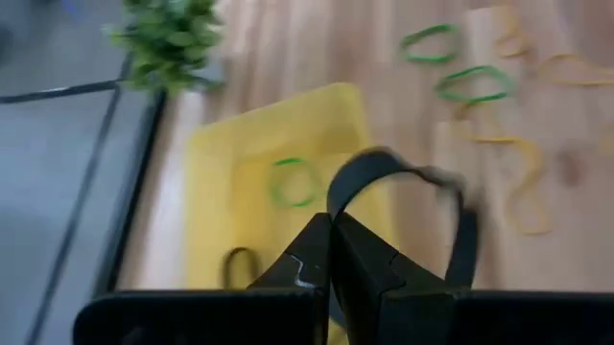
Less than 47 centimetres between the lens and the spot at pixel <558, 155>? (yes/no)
yes

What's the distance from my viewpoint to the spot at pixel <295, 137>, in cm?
about 36.3 centimetres

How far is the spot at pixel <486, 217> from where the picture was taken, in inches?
about 11.0 inches

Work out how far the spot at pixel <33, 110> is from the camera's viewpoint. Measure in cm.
about 218.4 centimetres

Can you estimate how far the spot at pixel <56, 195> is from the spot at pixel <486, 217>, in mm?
about 2252 millimetres

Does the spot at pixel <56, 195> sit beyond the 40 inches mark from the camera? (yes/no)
yes

